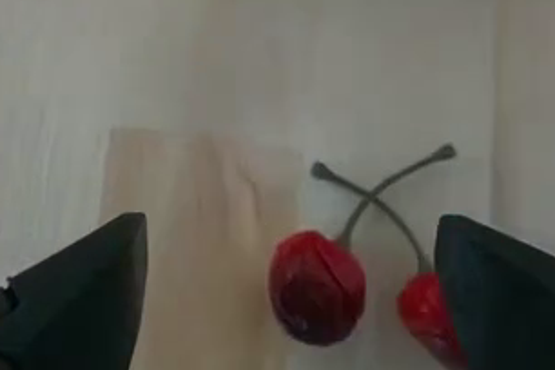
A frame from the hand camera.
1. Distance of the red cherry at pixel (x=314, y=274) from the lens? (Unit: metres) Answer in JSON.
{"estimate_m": 0.115}
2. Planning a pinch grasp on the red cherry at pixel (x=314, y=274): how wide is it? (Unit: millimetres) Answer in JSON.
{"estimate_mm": 19}
